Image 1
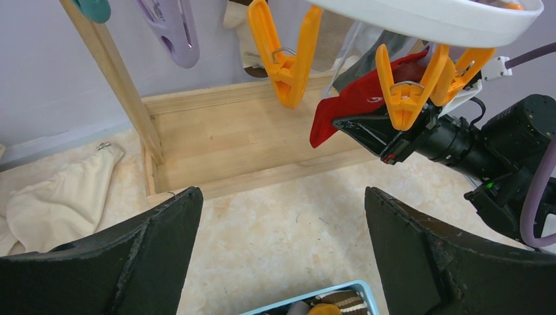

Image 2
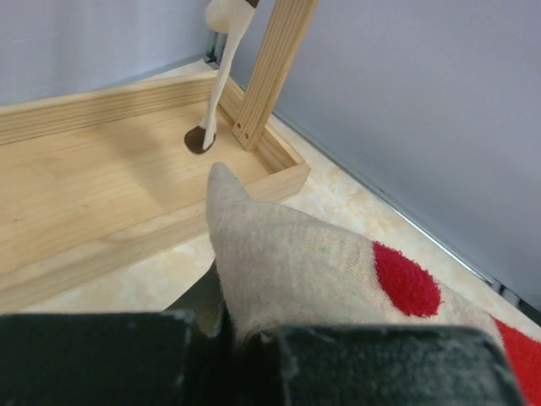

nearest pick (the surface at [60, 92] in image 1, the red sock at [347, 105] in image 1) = The red sock at [347, 105] in image 1.
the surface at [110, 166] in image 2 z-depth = 0.464 meters.
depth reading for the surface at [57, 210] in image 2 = 0.403 meters.
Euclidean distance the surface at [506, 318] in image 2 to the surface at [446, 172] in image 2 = 0.221 meters.
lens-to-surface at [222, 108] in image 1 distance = 0.665 meters.
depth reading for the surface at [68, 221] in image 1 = 0.486 meters.
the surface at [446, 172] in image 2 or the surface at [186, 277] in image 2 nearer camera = The surface at [186, 277] in image 2.
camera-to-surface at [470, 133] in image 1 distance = 0.336 meters.
